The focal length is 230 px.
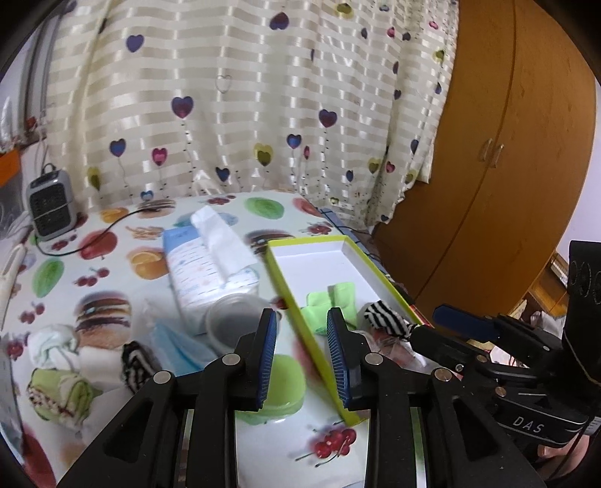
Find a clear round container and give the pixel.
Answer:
(233, 319)

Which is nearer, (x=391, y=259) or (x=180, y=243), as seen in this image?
(x=180, y=243)

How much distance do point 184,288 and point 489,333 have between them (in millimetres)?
277

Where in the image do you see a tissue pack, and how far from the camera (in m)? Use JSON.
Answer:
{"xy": [203, 270], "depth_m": 0.228}

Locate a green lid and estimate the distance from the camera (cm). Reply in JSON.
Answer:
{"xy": [286, 379], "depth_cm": 16.6}

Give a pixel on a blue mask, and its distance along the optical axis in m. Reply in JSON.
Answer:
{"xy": [177, 345], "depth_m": 0.191}

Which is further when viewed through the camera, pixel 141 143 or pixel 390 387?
pixel 141 143

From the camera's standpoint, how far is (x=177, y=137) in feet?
1.644

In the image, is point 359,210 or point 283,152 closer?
point 283,152

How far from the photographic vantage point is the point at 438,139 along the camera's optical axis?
767 mm

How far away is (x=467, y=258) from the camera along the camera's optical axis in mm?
767

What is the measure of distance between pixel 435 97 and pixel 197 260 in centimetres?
100.1

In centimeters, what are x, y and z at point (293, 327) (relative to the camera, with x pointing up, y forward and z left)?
(-9.1, 28.1, 0.8)

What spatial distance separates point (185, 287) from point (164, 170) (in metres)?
0.463

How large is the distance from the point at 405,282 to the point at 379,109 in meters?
0.804

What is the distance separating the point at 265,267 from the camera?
1.176ft

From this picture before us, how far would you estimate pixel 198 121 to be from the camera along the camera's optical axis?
19.78 inches

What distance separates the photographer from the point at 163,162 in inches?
19.66

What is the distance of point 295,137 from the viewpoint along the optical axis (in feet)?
1.998

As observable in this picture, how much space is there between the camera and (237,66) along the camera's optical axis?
42.7cm

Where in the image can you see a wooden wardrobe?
(507, 150)

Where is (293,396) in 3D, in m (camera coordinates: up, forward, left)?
(-0.110, 0.157, 0.005)

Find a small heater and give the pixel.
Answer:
[51, 205]
